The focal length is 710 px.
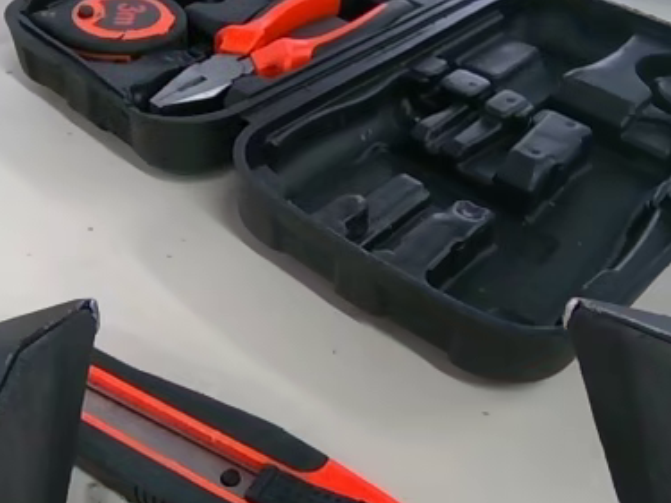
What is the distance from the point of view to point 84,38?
0.959ft

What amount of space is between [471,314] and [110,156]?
16.4 cm

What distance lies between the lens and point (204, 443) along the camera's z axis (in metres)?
0.182

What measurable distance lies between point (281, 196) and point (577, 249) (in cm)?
10.5

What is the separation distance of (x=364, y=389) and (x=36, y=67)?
20.2 cm

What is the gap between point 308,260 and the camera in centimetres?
23.0

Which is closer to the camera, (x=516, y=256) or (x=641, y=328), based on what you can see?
(x=641, y=328)

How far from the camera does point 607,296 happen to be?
0.214 metres

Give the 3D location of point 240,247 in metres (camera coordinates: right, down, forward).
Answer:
(-0.034, -0.001, 0.252)

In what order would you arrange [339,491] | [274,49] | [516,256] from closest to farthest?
[339,491]
[516,256]
[274,49]

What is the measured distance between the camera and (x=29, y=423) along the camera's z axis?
0.242 ft

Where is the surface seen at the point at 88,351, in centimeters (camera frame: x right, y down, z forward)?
(-3.5, 1.4, 9.8)

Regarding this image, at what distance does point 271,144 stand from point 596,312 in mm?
175

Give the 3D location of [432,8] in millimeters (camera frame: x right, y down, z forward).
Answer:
(45, -115, 345)

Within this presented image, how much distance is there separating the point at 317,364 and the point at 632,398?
0.444 ft

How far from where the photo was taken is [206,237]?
25.4 centimetres

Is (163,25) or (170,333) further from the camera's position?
(163,25)

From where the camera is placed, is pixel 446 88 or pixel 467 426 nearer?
pixel 467 426

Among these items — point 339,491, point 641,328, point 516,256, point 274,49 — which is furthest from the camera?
point 274,49

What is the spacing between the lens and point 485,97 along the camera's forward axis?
0.301 meters

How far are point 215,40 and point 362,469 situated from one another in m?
0.202

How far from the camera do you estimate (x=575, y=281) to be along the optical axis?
0.240 meters

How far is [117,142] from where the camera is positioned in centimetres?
29.1
